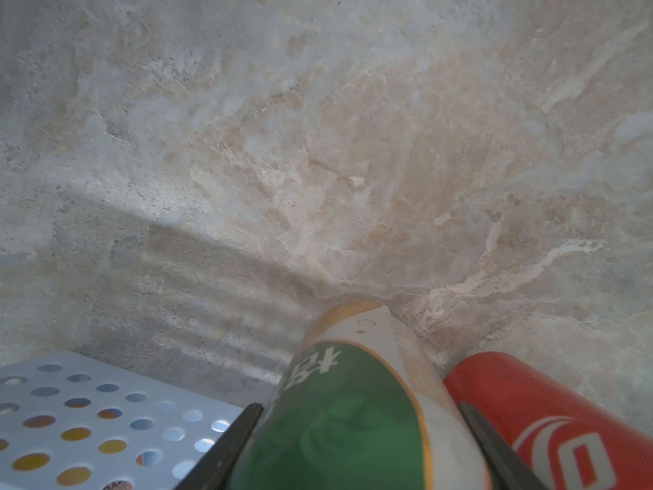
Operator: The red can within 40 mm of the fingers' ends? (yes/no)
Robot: No.
